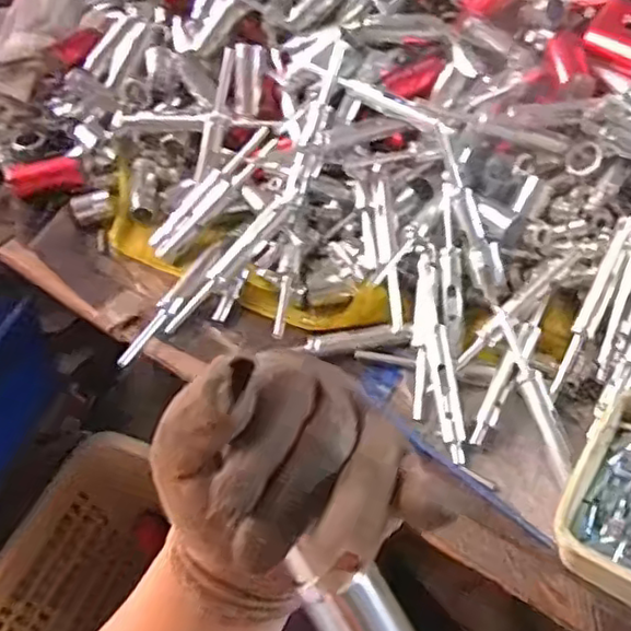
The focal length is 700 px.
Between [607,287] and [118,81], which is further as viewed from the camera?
[118,81]

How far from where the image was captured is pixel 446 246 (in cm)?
56.2

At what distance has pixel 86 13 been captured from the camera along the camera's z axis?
0.77 m

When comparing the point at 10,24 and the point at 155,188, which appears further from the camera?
the point at 10,24

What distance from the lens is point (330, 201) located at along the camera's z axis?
24.92 inches

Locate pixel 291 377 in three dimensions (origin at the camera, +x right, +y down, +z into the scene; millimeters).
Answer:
(-8, 22, 244)

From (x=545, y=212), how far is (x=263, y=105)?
0.29 metres

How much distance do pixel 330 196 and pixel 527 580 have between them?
0.37 meters

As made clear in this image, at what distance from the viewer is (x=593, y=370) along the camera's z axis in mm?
514

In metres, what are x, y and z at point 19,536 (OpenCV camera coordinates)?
(-0.322, 0.242, 0.794)

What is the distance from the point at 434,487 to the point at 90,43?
0.56 metres

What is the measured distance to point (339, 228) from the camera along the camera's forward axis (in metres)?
0.63

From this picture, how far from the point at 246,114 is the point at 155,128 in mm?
88

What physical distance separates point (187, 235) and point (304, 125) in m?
0.14

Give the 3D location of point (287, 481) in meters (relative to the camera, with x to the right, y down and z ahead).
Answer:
(-0.009, 0.055, 0.230)

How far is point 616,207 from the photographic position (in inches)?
22.29

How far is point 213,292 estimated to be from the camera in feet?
1.92

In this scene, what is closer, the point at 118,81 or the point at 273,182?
the point at 273,182

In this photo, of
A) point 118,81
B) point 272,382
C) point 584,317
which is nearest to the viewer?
point 272,382

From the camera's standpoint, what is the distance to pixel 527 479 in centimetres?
47.8

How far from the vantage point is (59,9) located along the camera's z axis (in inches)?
30.09

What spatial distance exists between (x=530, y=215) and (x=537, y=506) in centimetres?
23.8

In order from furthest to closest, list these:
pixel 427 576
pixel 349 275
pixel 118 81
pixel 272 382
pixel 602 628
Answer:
pixel 427 576 → pixel 118 81 → pixel 349 275 → pixel 602 628 → pixel 272 382
